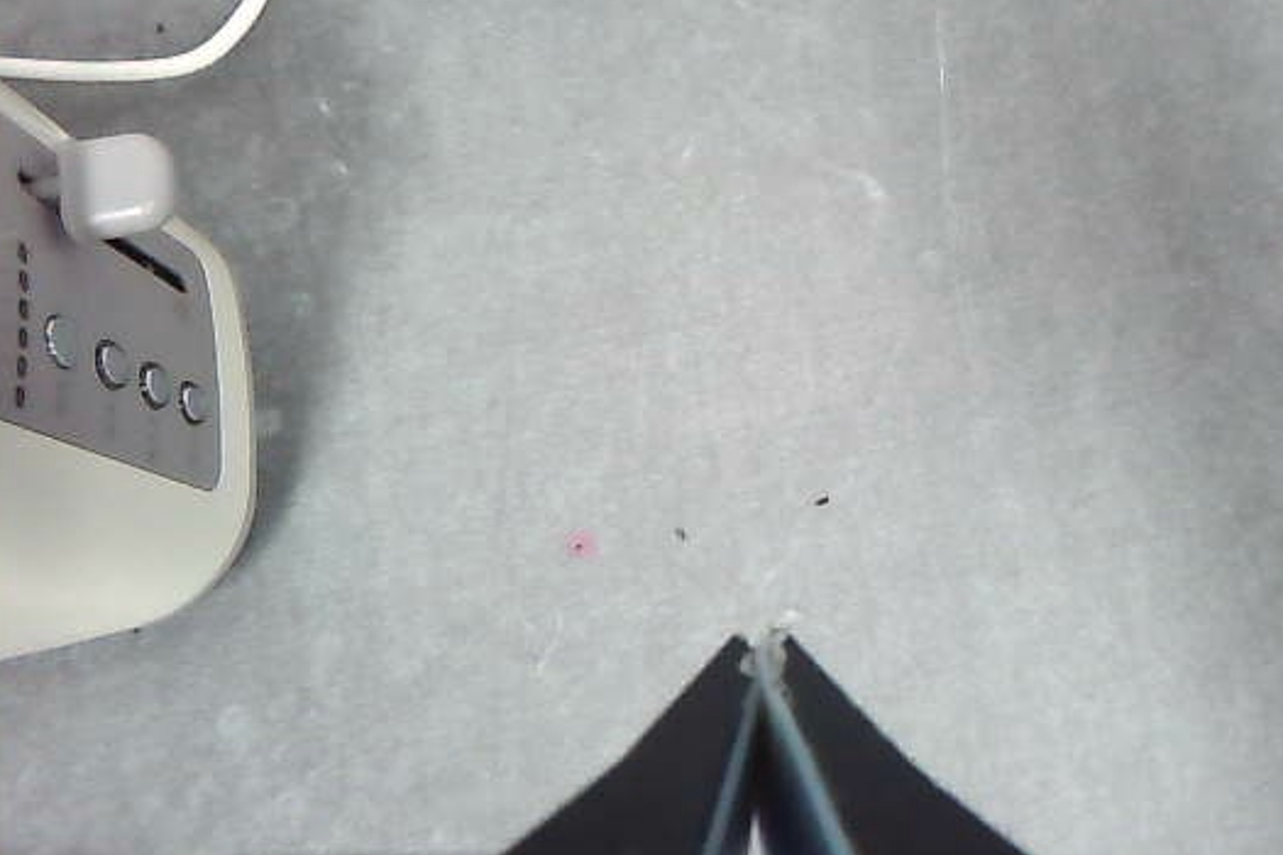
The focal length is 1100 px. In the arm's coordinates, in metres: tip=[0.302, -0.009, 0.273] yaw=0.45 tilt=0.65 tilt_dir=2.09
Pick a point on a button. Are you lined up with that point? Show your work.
Button: at (111, 357)
Spot straight below the gripper: (809, 721)
Offset right in the image ≈ -0.190 m
Offset up in the image ≈ 0.092 m
Image right, in the arm's axes = (cos(yaw), sin(yaw)) = (cos(0.45), sin(0.45)) = (0.900, 0.435)
Image up, in the arm's axes = (-sin(yaw), cos(yaw)) = (-0.435, 0.900)
Move = offset right × image right + offset up × image up = -0.190 × (0.900, 0.435) + 0.092 × (-0.435, 0.900) = (-0.211, 0.000) m
Goal = tip + move = (0.302, -0.009) + (-0.211, 0.000) = (0.091, -0.009) m
Length of the move = √((-0.211)² + 0.000²) = 0.211 m
Lined up (within 0.02 m)? 0.211 ≥ 0.02, so no
